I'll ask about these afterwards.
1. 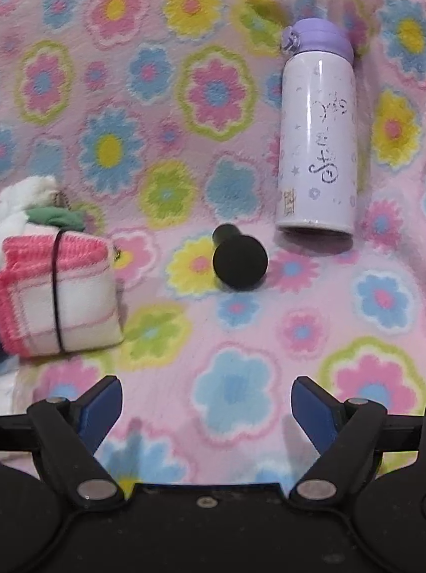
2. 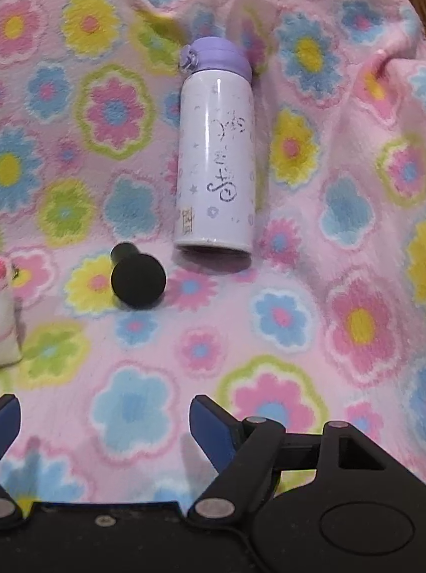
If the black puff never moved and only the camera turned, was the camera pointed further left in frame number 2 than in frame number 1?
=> no
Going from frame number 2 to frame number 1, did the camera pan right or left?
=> left
